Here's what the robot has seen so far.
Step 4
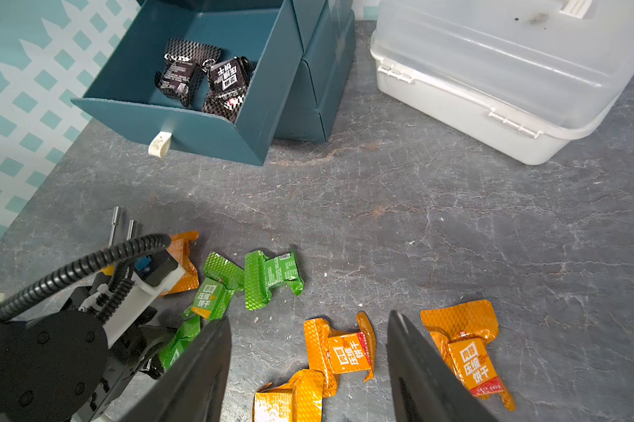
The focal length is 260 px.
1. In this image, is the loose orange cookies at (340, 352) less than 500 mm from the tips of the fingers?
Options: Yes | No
Yes
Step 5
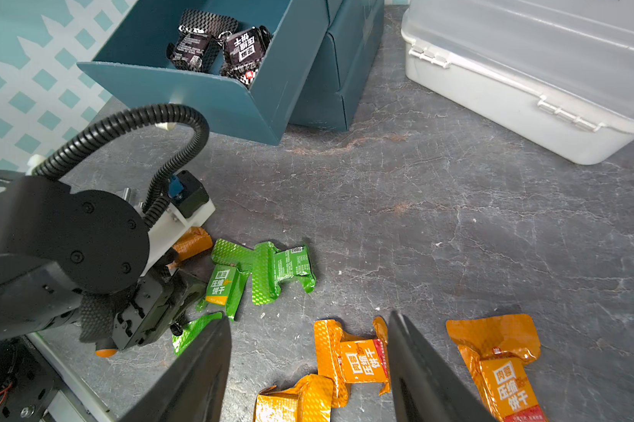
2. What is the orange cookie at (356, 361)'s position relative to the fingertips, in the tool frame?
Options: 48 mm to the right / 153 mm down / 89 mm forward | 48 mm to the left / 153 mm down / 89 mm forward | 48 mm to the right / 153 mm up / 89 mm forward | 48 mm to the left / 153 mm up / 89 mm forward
48 mm to the right / 153 mm down / 89 mm forward
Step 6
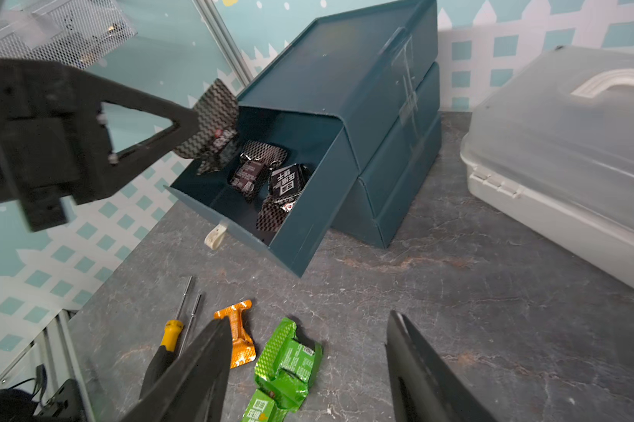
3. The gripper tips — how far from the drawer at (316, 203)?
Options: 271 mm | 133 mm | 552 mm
133 mm
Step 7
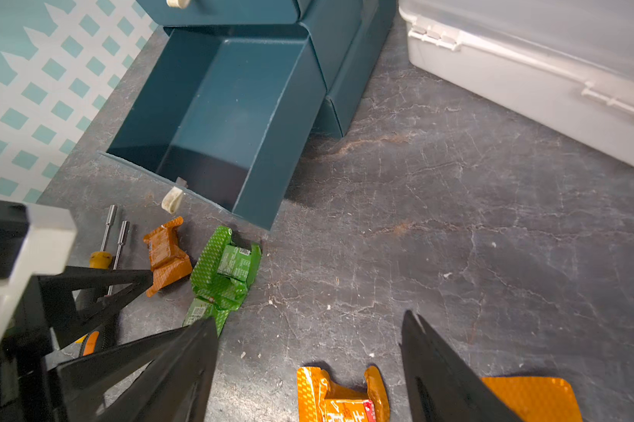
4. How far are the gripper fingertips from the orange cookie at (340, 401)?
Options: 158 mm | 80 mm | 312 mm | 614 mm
158 mm
